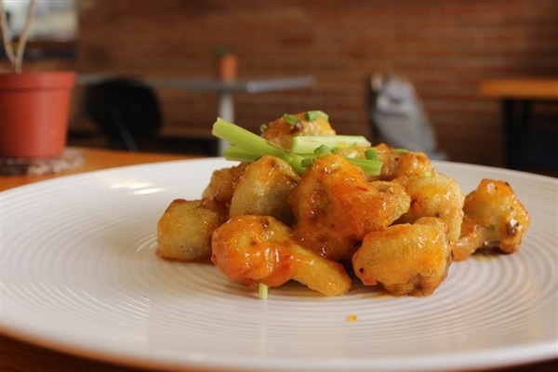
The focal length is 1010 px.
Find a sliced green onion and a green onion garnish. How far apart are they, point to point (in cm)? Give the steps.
Sliced green onion: pixel (254, 143), depth ≈ 46.8 cm
Green onion garnish: pixel (298, 162), depth ≈ 45.9 cm
Offset across the image ≈ 2.2 cm
Depth offset = 46.8 − 45.9 = 0.9 cm
Total distance = √(offset across the image² + depth offset²) = √(2.2² + 0.9²) = 2.4 cm
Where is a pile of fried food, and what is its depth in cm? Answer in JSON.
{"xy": [338, 217], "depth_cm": 41.4}
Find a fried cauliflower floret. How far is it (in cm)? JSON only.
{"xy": [272, 256], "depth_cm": 40.6}
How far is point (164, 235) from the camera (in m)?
0.446
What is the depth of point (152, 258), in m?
0.446
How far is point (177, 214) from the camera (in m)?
0.455
